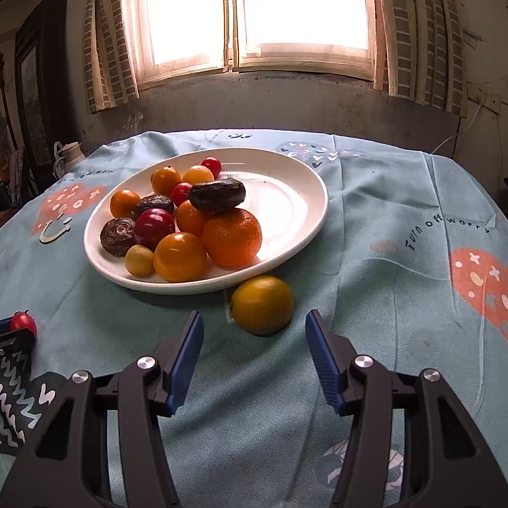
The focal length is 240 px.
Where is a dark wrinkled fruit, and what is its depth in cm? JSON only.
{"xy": [210, 196], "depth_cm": 16.7}
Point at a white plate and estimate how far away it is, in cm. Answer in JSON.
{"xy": [286, 196], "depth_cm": 26.3}
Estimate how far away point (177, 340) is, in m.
0.09
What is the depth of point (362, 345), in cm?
13.5
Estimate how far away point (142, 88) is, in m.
0.86
